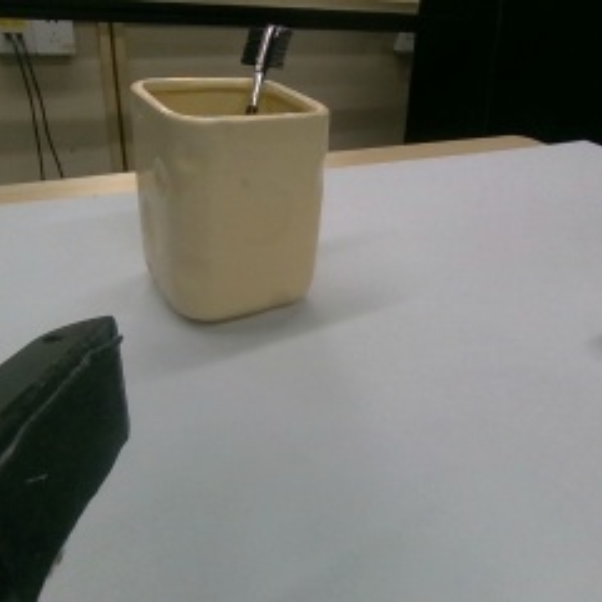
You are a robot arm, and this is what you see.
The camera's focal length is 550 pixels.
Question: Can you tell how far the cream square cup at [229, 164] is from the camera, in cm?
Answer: Relative to the camera, the cream square cup at [229, 164] sits at a depth of 24.1 cm.

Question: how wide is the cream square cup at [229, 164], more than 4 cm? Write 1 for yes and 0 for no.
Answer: 1

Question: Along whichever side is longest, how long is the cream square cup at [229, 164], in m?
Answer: In real life, the cream square cup at [229, 164] is about 0.133 m long.

